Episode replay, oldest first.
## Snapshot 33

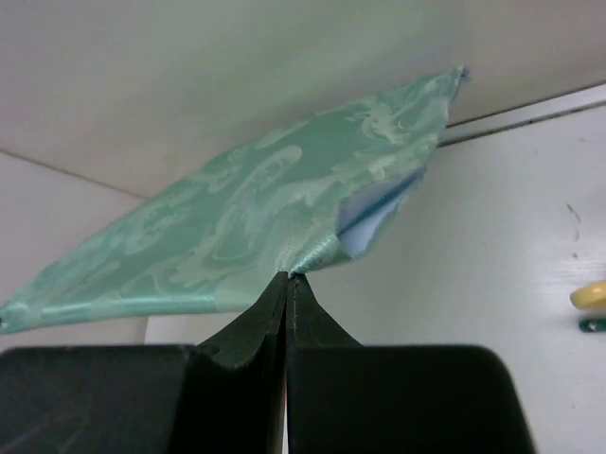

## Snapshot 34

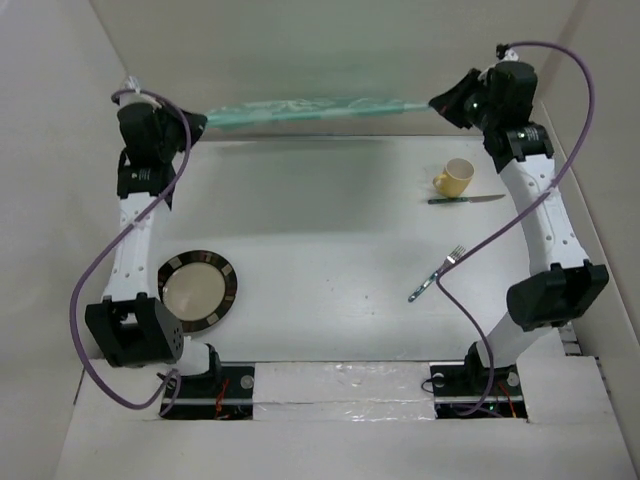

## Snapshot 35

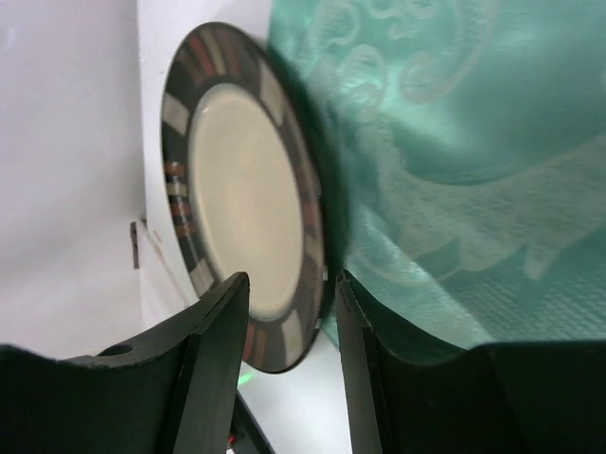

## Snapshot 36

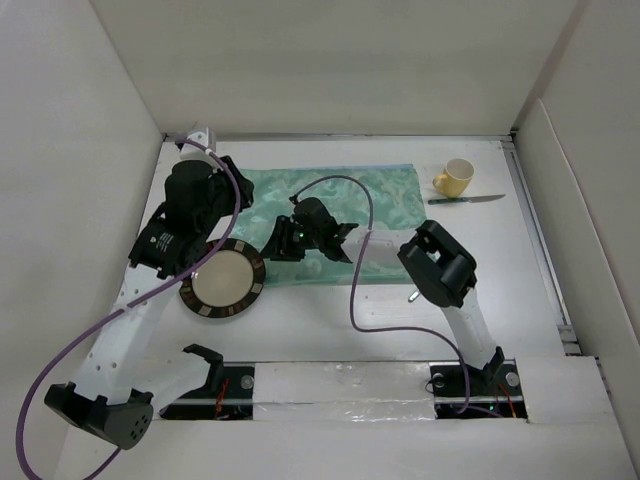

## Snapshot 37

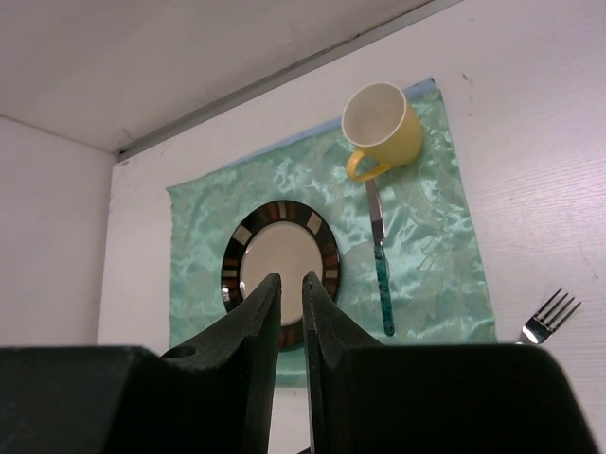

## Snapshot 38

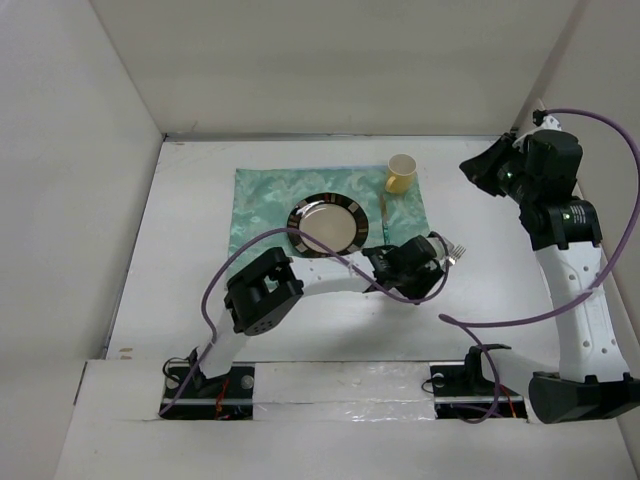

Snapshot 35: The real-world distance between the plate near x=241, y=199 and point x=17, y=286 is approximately 44.3 centimeters.
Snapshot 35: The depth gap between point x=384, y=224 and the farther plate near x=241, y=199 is 9.4 centimeters.
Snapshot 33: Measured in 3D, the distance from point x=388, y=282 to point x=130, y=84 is 43.4 centimeters.
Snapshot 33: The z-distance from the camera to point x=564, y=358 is 38.4 centimeters.
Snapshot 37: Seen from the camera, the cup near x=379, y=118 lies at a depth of 46.5 centimeters.
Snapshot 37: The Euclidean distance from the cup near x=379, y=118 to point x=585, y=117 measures 22.1 centimeters.
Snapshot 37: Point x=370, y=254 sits 50.5 centimeters from the camera.
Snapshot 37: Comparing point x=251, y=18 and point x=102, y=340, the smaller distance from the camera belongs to point x=251, y=18.
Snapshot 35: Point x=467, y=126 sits 12.4 centimeters from the camera.
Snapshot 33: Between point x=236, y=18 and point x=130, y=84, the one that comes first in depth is point x=236, y=18.
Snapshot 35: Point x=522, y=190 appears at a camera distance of 11.4 centimeters.
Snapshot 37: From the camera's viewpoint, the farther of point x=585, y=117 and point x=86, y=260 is point x=86, y=260.
